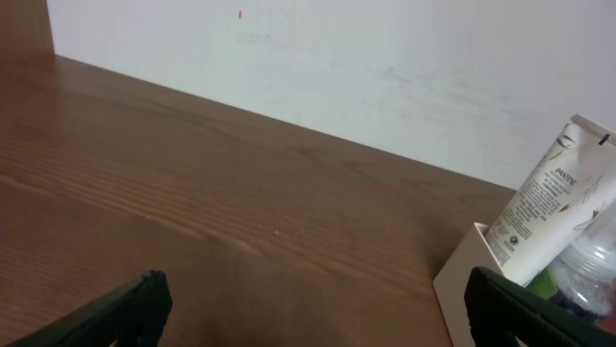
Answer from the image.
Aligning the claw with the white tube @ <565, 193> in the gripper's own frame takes 20 centimeters right and 5 centimeters down.
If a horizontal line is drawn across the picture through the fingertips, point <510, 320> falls below it.
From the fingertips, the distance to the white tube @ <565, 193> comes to 24 centimeters.
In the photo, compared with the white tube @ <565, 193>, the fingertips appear lower.
